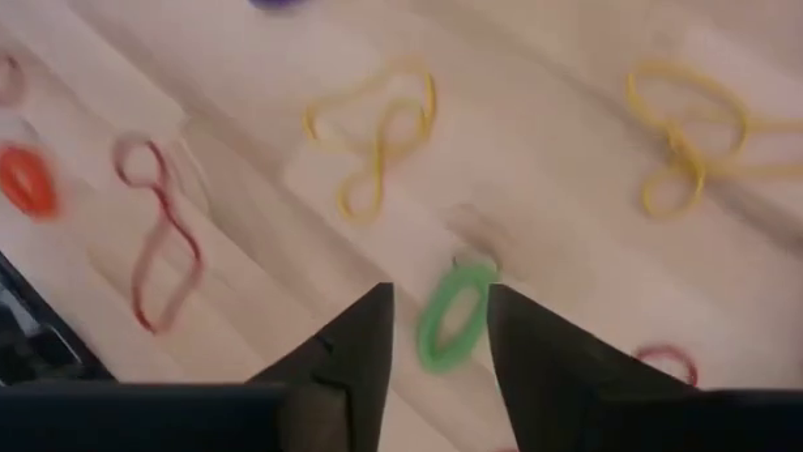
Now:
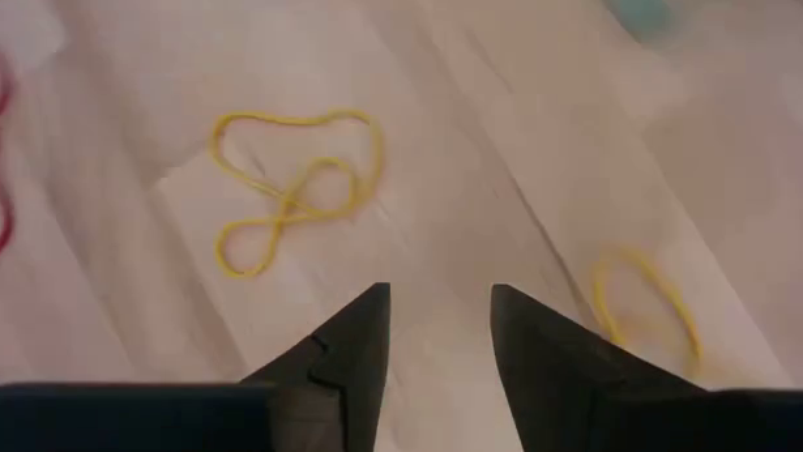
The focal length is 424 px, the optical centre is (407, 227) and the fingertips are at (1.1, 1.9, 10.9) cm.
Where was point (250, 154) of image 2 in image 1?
[338, 127]
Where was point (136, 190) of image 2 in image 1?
[269, 189]
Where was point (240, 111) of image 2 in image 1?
[318, 98]
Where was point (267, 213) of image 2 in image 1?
[364, 162]
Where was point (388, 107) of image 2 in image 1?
[424, 48]
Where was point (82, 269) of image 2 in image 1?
[256, 262]
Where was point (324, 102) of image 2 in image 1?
[373, 64]
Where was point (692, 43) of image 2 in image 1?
out of view
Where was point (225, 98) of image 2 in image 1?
[303, 93]
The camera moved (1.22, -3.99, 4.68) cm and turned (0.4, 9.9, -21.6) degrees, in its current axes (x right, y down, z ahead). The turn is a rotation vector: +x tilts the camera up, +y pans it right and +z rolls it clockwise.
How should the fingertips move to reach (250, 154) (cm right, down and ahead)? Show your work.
Match in image 1: (338, 127)
Lens distortion: small
Without the rotation = (338, 127) rotated by (-0.4, -9.9, 21.6) degrees = (305, 94)
Parallax in y = 94 - 154 = -60 px
Pixels from centre = 94 - 227 = -133 px
Depth = (focal length * move down - pixels from centre * move ahead) / parallax = (424 * (-3.99) - (-133) * 4.68) / (-60) = (-1691.76 - (-622.44)) / (-60) = -1069.32 / (-60) = 17.8 cm
Right of the camera = (x - centre x) * depth / focal length = (250 - 407) * 17.8 / 424 = -6.6 cm
Down from the camera = (y - centre y) * depth / focal length = (154 - 227) * 17.8 / 424 = -3.1 cm
From the fingertips = (right, down, depth) - fingertips = (-6.6, -3.1, 17.8) - (1.1, 1.9, 10.9) = (-7.7, -5.0, 6.9) cm
Between the fingers? no
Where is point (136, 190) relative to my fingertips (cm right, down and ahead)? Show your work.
Match in image 1: (269, 189)
Lens distortion: small
Without the rotation = (269, 189) rotated by (-0.4, -9.9, 21.6) degrees = (210, 124)
Parallax in x = 210 - 136 = 74 px
Pixels from centre = 210 - 407 = -197 px
Depth = (focal length * move right - pixels from centre * move ahead) / parallax = (424 * 1.22 - (-197) * 4.68) / 74 = (517.28 - (-921.96)) / 74 = 1439.24 / 74 = 19.4 cm
Right of the camera = (x - centre x) * depth / focal length = (136 - 407) * 19.4 / 424 = -12.4 cm
Down from the camera = (y - centre y) * depth / focal length = (190 - 227) * 19.4 / 424 = -1.7 cm
From the fingertips = (right, down, depth) - fingertips = (-12.4, -1.7, 19.4) - (1.1, 1.9, 10.9) = (-13.5, -3.6, 8.5) cm
Between the fingers? no
